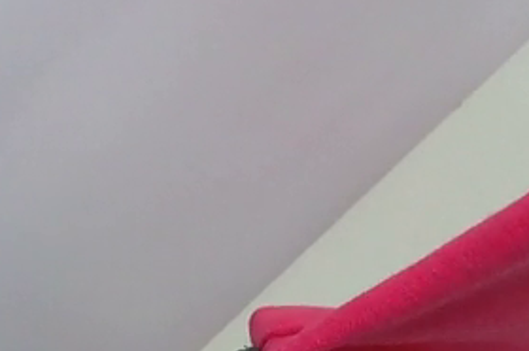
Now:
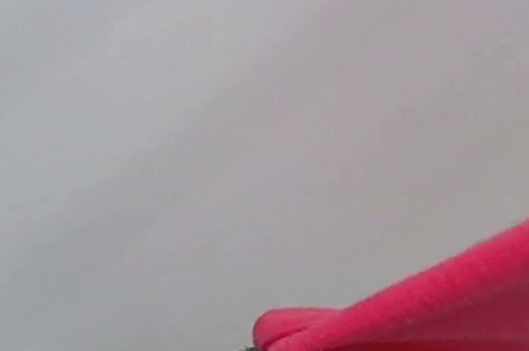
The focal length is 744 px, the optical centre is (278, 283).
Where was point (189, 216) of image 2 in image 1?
[33, 119]
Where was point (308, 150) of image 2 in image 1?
[162, 40]
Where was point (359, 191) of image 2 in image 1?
[223, 86]
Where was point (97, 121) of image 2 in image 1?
out of view
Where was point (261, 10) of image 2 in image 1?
out of view
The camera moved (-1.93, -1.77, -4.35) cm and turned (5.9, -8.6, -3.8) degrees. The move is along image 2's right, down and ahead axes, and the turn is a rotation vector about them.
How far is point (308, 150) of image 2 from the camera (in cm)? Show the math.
Same point in image 1: (162, 40)
Lens distortion: small
With the camera's turn undone = (162, 40) rotated by (-5.9, 8.6, 3.8) degrees = (289, 121)
Shift in y = 121 − 150 = -29 px
Pixels from centre = 121 − 283 = -162 px
Depth = (focal length × move down − pixels from centre × move ahead) / shift = (744 × (-1.77) − (-162) × (-4.35)) / (-29) = (-1316.88 − 704.7) / (-29) = -2021.58 / (-29) = 69.7 cm
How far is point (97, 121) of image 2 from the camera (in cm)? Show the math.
Same point in image 1: out of view, so can't triangulate
Depth by eye ≈ 62.0 cm
